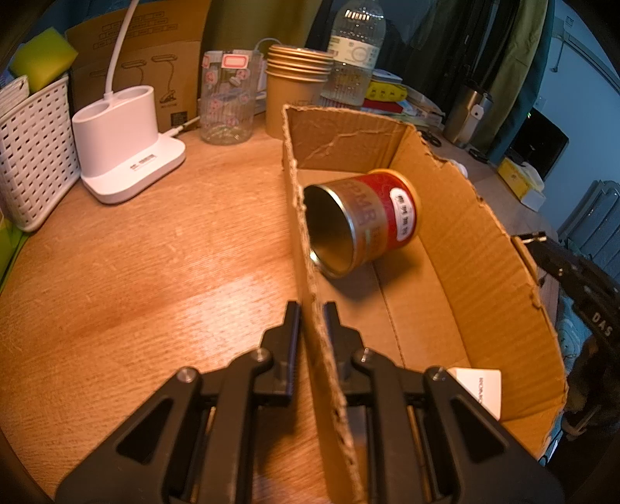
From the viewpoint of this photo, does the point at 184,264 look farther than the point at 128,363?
Yes

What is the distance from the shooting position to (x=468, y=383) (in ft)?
0.30

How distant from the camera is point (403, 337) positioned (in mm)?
133

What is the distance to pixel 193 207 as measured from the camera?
6.56 inches

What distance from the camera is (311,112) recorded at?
7.03 inches

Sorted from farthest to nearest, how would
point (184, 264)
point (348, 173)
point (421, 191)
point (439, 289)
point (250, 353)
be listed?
point (348, 173)
point (421, 191)
point (439, 289)
point (184, 264)
point (250, 353)

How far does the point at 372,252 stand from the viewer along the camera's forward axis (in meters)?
0.13

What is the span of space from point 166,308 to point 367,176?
0.14 m

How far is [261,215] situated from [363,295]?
0.09m

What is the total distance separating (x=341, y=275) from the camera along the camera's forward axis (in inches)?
5.17

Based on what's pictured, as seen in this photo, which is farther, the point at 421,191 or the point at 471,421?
the point at 421,191

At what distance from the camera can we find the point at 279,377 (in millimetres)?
70

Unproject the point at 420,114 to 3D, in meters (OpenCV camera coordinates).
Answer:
(0.280, -0.339, 0.475)

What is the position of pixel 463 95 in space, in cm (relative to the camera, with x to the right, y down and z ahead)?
(34.6, -34.5, 36.0)

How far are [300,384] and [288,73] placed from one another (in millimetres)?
264

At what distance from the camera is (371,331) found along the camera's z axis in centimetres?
13.3

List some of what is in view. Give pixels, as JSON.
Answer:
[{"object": "shallow cardboard box", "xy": [310, 248]}]

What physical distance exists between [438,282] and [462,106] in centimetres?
46.9
